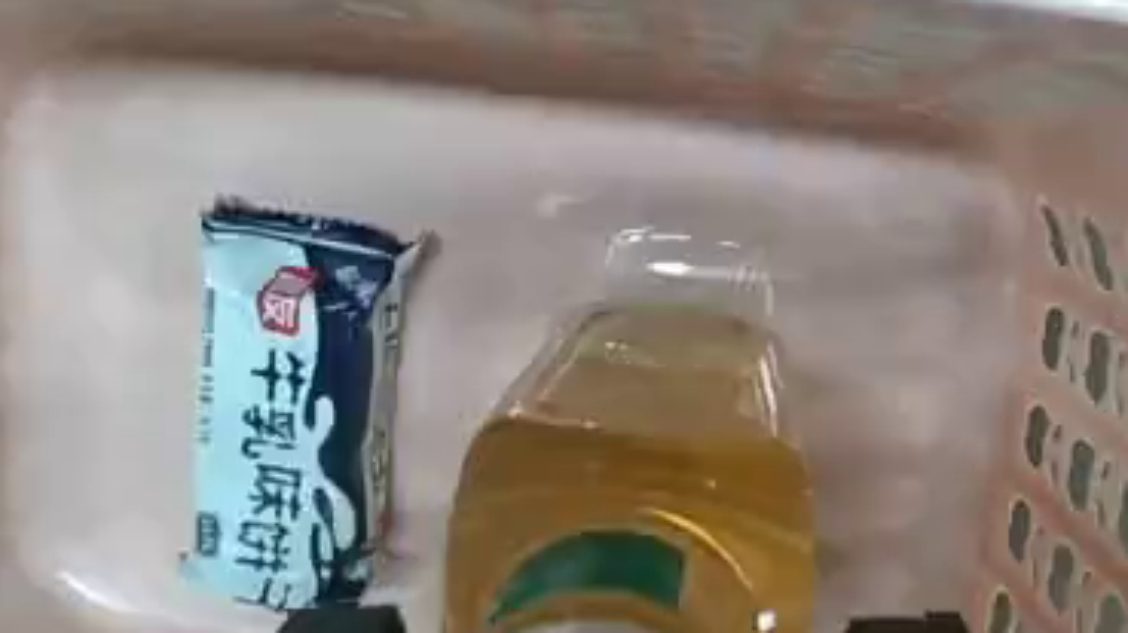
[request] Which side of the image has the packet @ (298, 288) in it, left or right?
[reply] left
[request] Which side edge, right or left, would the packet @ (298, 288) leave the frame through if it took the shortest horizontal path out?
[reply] left
